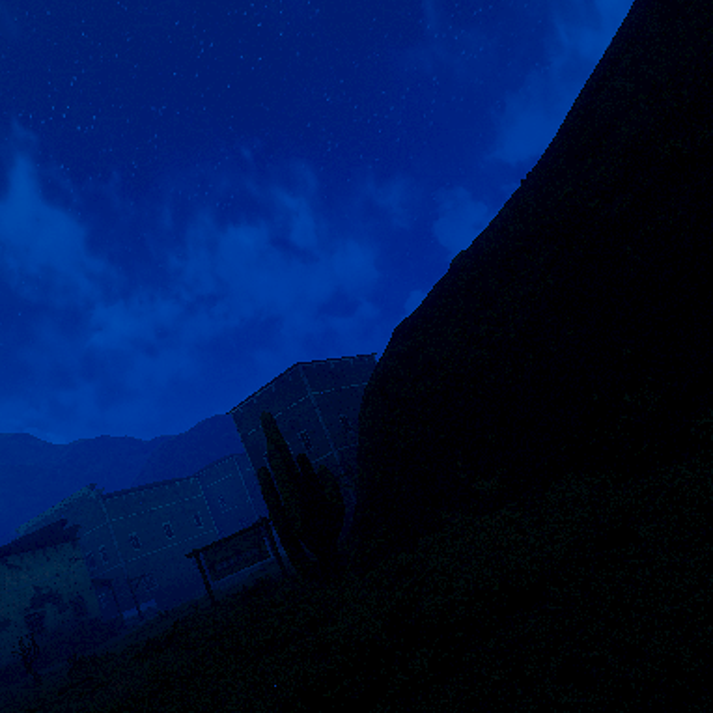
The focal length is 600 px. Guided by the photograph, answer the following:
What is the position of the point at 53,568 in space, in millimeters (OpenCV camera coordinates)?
(-20140, 14171, 40044)

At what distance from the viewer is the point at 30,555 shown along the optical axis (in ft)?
127

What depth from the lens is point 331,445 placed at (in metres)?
37.9

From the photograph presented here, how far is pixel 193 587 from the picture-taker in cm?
5894

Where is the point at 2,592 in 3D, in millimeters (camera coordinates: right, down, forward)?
(-20847, 14008, 35572)

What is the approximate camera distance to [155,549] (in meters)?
57.5

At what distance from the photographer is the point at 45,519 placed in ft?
196

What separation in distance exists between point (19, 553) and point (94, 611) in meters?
7.13

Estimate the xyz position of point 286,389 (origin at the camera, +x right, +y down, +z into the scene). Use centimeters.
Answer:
(-459, 222, 4009)

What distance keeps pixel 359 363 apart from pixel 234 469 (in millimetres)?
40749

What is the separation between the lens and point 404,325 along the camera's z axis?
683 inches

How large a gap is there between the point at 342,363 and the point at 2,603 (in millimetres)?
25286

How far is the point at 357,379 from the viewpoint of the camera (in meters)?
42.7

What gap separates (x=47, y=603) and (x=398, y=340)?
111ft

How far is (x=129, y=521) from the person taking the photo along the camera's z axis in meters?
56.8

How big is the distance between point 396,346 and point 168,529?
5335 cm

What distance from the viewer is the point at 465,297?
15.3 meters
